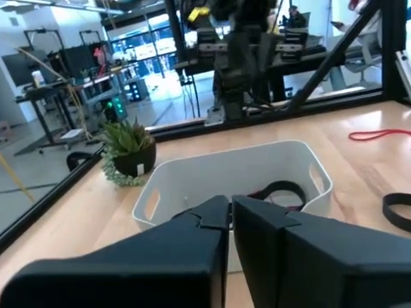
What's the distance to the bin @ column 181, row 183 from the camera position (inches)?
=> 15.2 in
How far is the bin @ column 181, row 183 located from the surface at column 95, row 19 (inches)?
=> 205.4 in
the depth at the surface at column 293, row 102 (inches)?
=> 26.6 in
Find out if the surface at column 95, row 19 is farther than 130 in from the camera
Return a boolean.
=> true
